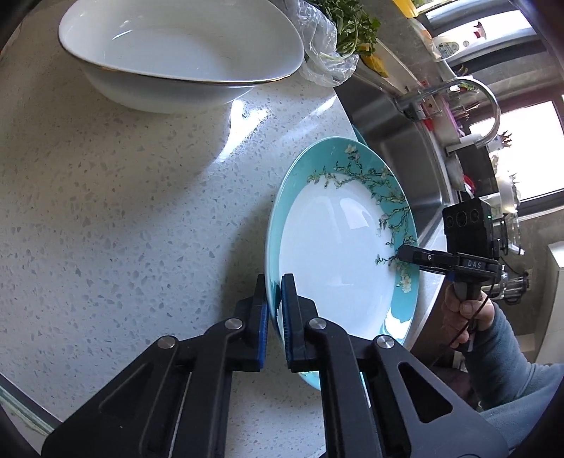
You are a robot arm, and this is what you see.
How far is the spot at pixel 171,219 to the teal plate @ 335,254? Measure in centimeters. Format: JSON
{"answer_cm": 12.1}
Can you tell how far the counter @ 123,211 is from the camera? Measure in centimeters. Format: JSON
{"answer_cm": 10.5}
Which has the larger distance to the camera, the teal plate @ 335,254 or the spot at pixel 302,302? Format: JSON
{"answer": "teal plate @ 335,254"}
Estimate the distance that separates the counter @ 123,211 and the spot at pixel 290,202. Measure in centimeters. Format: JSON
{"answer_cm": 10.7}
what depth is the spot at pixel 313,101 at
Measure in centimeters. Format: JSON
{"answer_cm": 24.7}
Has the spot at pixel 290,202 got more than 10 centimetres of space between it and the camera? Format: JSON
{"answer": true}
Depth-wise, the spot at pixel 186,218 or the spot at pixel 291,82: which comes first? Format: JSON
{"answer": "spot at pixel 186,218"}
